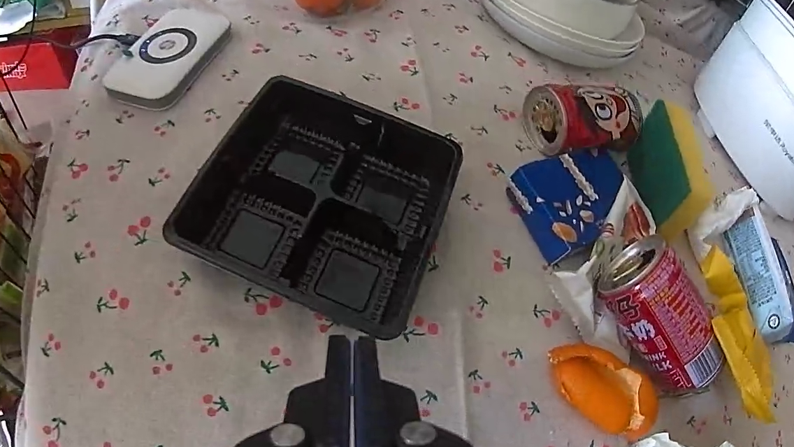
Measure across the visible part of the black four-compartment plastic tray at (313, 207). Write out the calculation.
Physical span: about 11.6 cm
Edges: (208, 156), (433, 247)
Span in the image = sqrt((433 - 208)^2 + (247 - 156)^2) = 243 px
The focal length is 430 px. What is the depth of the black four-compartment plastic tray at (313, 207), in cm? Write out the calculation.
Depth = focal length * physical span / span in the image = 430 * 11.6 / 243 = 20.5 cm
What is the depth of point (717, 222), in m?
0.219
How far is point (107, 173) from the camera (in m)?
0.221
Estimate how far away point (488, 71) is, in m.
0.310
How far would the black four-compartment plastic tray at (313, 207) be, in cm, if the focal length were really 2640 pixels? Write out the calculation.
Depth = focal length * physical span / span in the image = 2640 * 11.6 / 243 = 126.0 cm
